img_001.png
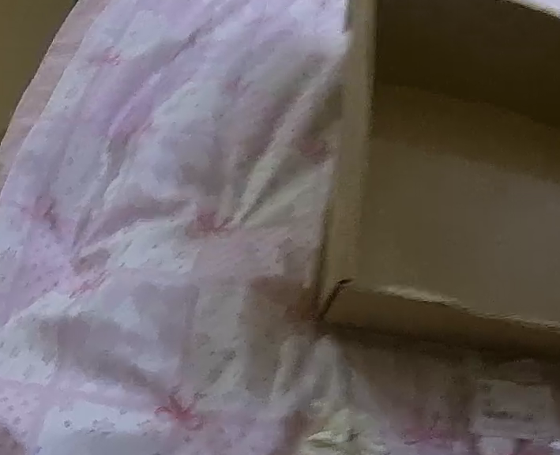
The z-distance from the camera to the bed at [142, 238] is 10.9 inches.
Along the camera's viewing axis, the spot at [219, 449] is 8.1 inches out.
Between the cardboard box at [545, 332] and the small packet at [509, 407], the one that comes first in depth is the cardboard box.
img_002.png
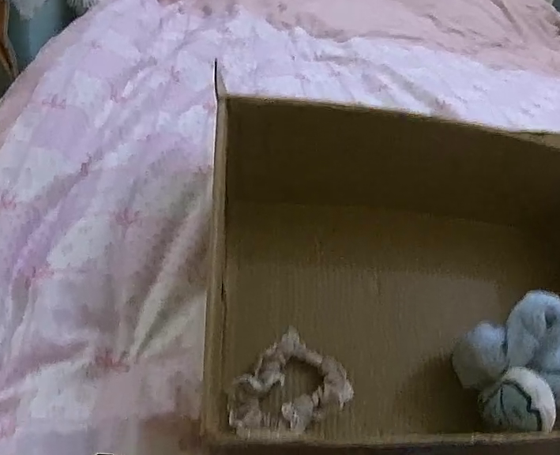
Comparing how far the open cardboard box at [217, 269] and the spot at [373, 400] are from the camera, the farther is the spot at [373, 400].
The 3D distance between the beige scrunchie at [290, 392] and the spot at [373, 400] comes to 2.1 inches.
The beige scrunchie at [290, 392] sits 11.3 inches from the camera.
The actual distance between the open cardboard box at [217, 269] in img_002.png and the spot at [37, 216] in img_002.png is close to 8.6 inches.
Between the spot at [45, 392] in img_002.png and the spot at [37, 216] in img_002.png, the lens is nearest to the spot at [45, 392] in img_002.png.
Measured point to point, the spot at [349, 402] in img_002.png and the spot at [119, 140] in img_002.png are 13.2 inches apart.
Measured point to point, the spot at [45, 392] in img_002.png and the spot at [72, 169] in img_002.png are 8.3 inches apart.
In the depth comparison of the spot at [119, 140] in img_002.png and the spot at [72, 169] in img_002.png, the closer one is the spot at [72, 169] in img_002.png.
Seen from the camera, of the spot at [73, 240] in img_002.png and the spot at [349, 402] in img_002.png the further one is the spot at [73, 240] in img_002.png.
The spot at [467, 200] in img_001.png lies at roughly 11.8 inches from the camera.
